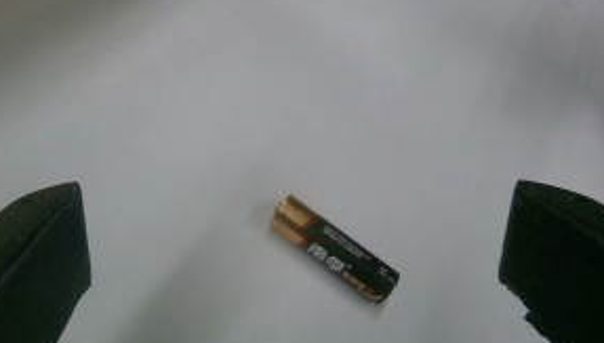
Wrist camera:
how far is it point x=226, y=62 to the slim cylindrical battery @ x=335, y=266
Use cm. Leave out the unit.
11.1
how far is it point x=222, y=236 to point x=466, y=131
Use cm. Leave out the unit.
14.2
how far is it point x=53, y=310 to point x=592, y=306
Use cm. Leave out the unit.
8.8
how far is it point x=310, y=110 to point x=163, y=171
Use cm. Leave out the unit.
7.7
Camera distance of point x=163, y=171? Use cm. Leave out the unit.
17.4
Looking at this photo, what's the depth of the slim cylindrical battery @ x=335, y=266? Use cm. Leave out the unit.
16.6
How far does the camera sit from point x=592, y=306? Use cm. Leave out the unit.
7.7
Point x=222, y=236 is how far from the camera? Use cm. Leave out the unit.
16.8
